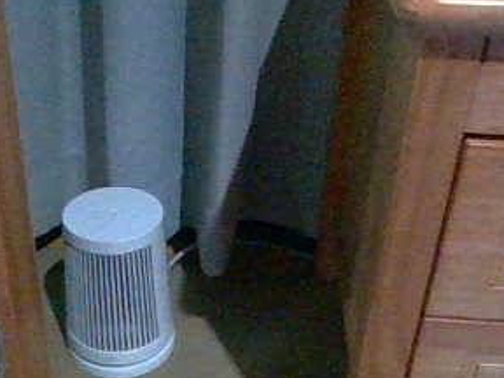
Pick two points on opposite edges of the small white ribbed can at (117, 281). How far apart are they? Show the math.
Physical size: about 11.8 cm
Edges: (64, 284), (166, 280)
Size in pixels = sqrt((166 - 64)^2 + (284 - 280)^2) = 102 px
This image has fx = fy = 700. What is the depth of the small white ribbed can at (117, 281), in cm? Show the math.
Depth = focal length * physical size / size in pixels = 700 * 11.8 / 102 = 81.0 cm
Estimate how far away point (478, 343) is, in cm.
50.3
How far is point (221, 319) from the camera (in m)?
0.932
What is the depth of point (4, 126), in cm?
43.3
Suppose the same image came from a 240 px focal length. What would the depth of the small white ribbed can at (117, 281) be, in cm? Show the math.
Depth = focal length * physical size / size in pixels = 240 * 11.8 / 102 = 27.8 cm
